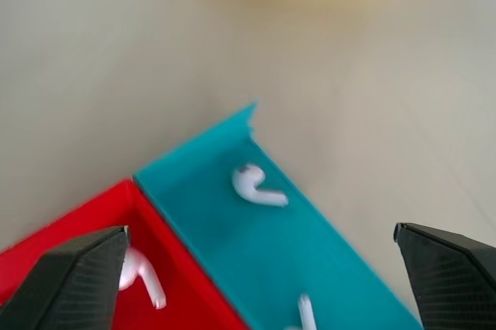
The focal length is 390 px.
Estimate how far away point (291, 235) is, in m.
0.210
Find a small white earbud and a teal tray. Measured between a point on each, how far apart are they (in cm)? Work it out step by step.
Small white earbud: pixel (248, 176), depth ≈ 20.2 cm
Teal tray: pixel (266, 255), depth ≈ 20.4 cm
Difference across the image ≈ 4.2 cm
Depth difference = 20.4 - 20.2 = 0.2 cm
Total distance = sqrt(difference across the image^2 + depth difference^2) = sqrt(4.2^2 + 0.2^2) = 4.2 cm
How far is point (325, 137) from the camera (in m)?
0.242
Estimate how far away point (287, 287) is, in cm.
19.9
